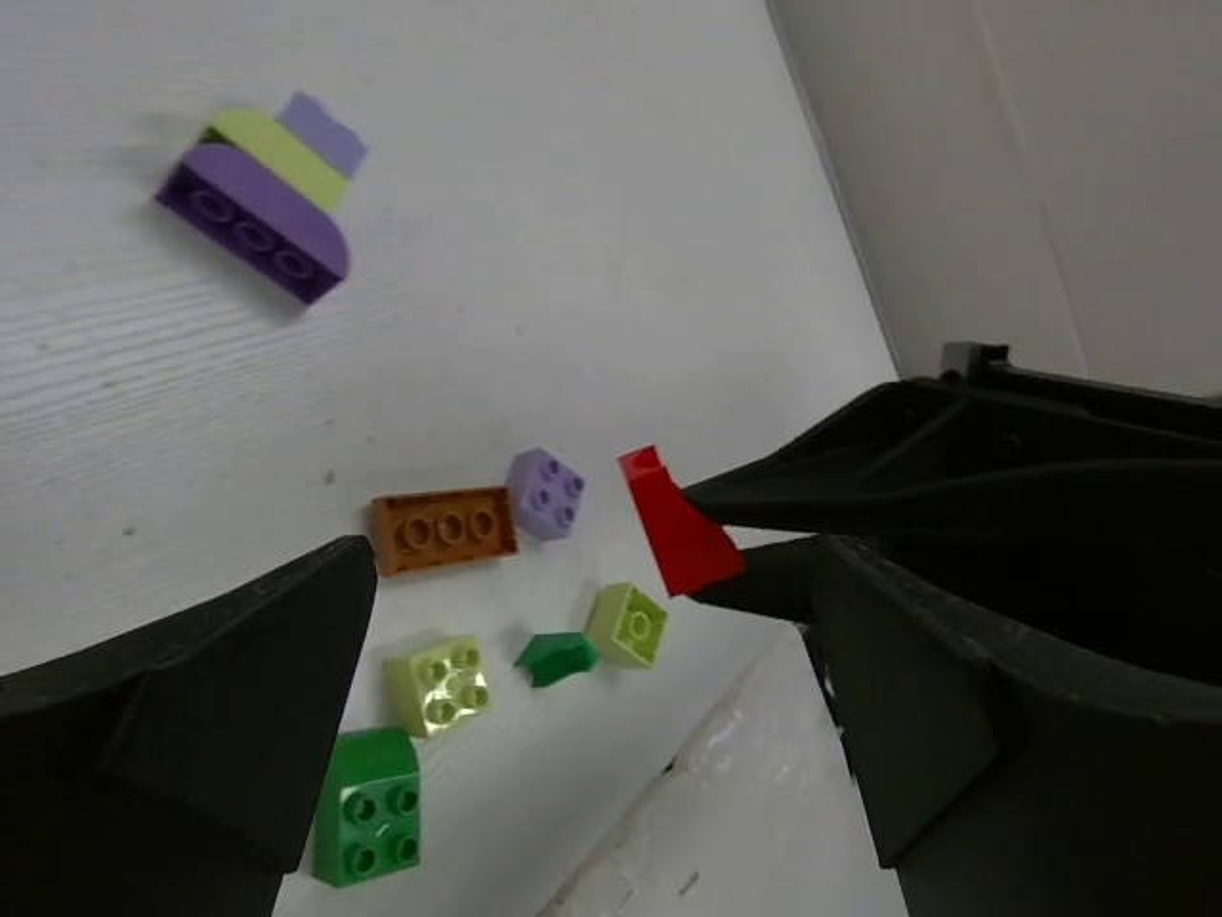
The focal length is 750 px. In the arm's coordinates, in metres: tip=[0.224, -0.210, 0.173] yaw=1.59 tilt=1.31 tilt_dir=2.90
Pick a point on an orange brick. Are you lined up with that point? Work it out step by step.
Orange brick: at (447, 526)
Going straight down, the gripper lands at: (274, 619)
Gap right in the image ~ 0.065 m
Gap up in the image ~ 0.044 m
Image right, in the arm's axes = (cos(yaw), sin(yaw)) = (cos(1.59), sin(1.59)) = (-0.019, 1.000)
Image up, in the arm's axes = (-sin(yaw), cos(yaw)) = (-1.000, -0.019)
Move = gap right * image right + gap up * image up = 0.065 * (-0.019, 1.000) + 0.044 * (-1.000, -0.019) = (-0.045, 0.064) m
New position = tip + move = (0.224, -0.210) + (-0.045, 0.064) = (0.179, -0.146) m
Distance to move = sqrt((-0.045)**2 + 0.064**2) = 0.078 m
Lined up (within 0.02 m)? 0.078 >= 0.02, so no
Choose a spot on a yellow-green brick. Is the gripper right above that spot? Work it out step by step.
Yellow-green brick: at (625, 629)
Going straight down, the gripper lands at: (274, 619)
Gap right in the image ~ 0.162 m
Gap up in the image ~ 0.006 m
Image right, in the arm's axes = (cos(yaw), sin(yaw)) = (cos(1.59), sin(1.59)) = (-0.019, 1.000)
Image up, in the arm's axes = (-sin(yaw), cos(yaw)) = (-1.000, -0.019)
Move = gap right * image right + gap up * image up = 0.162 * (-0.019, 1.000) + 0.006 * (-1.000, -0.019) = (-0.009, 0.162) m
New position = tip + move = (0.224, -0.210) + (-0.009, 0.162) = (0.215, -0.048) m
Distance to move = sqrt((-0.009)**2 + 0.162**2) = 0.162 m
Lined up (within 0.02 m)? 0.162 >= 0.02, so no
